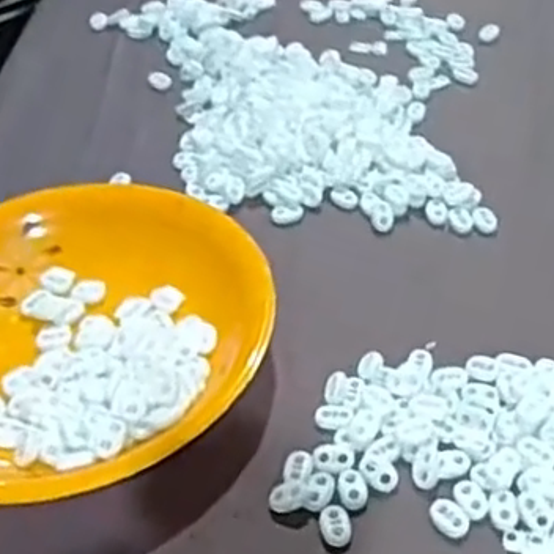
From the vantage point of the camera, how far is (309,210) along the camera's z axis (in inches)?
26.45

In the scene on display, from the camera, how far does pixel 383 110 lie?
0.74m

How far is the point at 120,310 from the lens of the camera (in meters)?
0.61

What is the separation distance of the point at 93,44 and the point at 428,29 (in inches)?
11.97

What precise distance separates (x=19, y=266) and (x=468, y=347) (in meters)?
0.30

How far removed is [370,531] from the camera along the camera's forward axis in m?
0.48

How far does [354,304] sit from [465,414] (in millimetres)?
117

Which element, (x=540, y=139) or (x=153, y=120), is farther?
(x=153, y=120)

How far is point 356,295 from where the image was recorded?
0.61 metres

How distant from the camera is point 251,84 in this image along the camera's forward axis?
77.0 cm

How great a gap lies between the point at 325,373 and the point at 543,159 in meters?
0.25

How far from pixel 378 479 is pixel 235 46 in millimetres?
463

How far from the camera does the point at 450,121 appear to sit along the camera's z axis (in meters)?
0.73

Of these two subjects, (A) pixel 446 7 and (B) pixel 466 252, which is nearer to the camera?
(B) pixel 466 252

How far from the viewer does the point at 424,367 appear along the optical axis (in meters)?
0.55

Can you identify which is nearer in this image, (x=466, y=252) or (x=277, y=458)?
(x=277, y=458)

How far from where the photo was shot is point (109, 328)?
0.59m

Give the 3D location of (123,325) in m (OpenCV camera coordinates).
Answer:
(-0.094, 0.030, 0.591)

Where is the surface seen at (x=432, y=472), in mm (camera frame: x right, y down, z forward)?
(83, 104, 496)

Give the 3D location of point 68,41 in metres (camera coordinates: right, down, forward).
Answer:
(-0.191, -0.217, 0.888)

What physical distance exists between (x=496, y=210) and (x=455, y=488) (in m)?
0.23

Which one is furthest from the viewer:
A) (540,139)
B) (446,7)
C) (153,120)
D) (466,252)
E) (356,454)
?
(446,7)

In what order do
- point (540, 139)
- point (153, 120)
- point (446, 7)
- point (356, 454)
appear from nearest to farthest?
point (356, 454) → point (540, 139) → point (153, 120) → point (446, 7)
